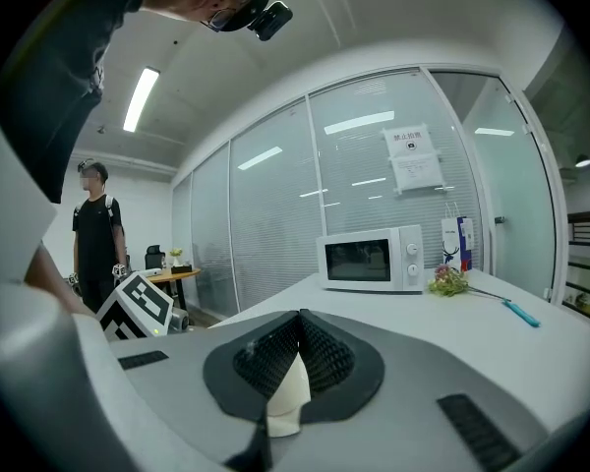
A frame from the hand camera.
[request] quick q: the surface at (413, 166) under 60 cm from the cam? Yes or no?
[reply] no
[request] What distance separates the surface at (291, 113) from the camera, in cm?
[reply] 120.1 cm
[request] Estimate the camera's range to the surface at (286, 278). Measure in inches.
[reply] 48.7 in
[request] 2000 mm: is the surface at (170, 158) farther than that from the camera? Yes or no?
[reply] yes
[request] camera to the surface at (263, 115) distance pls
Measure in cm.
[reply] 135.3 cm
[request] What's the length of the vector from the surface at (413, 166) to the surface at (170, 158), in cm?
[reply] 451.6 cm
